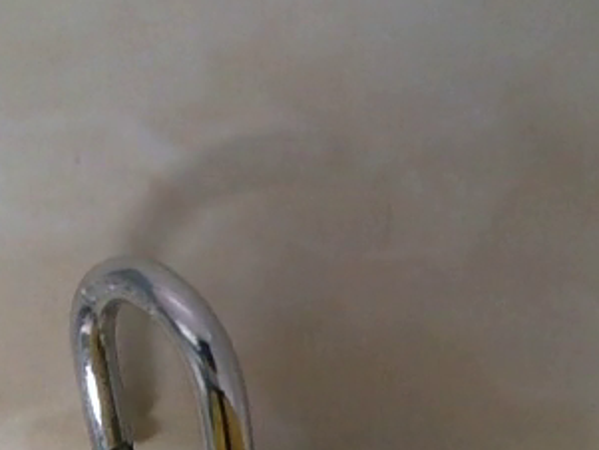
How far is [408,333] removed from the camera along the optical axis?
0.294 feet

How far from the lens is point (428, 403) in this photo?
0.091 m

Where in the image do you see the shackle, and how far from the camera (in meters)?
(221, 375), 0.080 meters

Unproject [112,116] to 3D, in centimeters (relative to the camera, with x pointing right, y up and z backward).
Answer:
(-2.1, 1.2, -9.0)

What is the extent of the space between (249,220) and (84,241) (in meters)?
0.020

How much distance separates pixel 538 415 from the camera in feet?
0.293

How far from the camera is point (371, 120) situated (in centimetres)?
8.7

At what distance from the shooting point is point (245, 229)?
90mm

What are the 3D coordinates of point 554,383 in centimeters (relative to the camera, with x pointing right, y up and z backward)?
(3.0, -1.8, -8.8)

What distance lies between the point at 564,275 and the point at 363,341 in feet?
0.078

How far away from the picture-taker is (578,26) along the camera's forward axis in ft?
0.272

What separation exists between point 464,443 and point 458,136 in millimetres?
36

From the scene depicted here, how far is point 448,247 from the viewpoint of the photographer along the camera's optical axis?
0.288 ft

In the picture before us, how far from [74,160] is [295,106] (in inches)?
1.02

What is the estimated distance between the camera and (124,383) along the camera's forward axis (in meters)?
0.095
